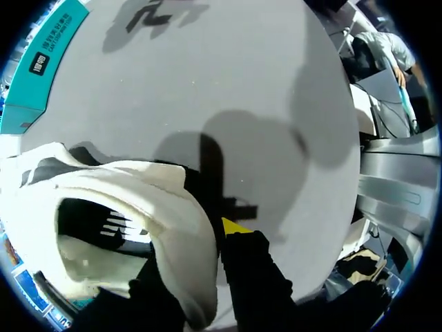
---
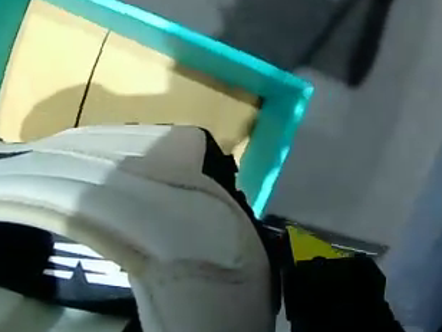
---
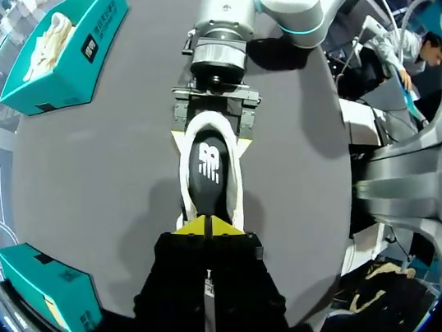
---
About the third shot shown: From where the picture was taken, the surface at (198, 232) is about 9.8 centimetres away.
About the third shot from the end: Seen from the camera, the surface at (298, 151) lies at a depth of 14.8 centimetres.
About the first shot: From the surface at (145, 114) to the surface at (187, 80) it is 6.0 centimetres.
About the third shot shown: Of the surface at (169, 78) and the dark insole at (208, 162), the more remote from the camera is the surface at (169, 78).
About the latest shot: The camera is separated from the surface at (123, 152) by 29.2 centimetres.
